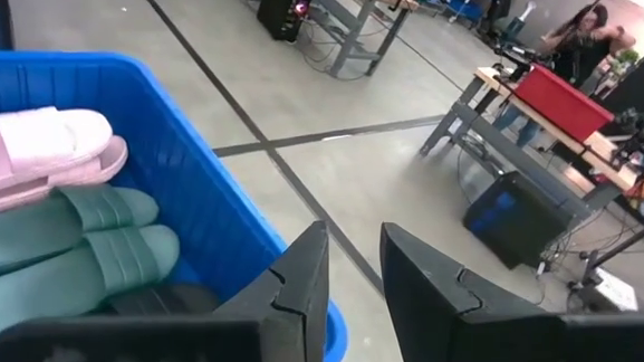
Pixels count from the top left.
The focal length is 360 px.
Is the separation between the surface at column 411, row 344 and the camera under 0.16 m?
=> yes
Find which of the surface at column 366, row 264 and the surface at column 313, row 47 lies farther from the camera.
=> surface at column 313, row 47
What's the as-the-crow-flies distance from the surface at column 366, row 264 to the surface at column 64, row 2 in meters? Just the number.
=> 2.64
Does the surface at column 272, row 93 appear deeper in the image than the surface at column 212, row 251?
=> yes
From this vantage point, how far off is the surface at column 64, row 2 in meters? Just the number.
=> 2.45
I'd like the distance from the camera to the surface at column 343, row 276. Report lengths in meters. Just the number.
=> 1.82
Length of the straight line joining the surface at column 272, row 93 and the surface at column 411, row 344 in meters? Just the number.
=> 2.80
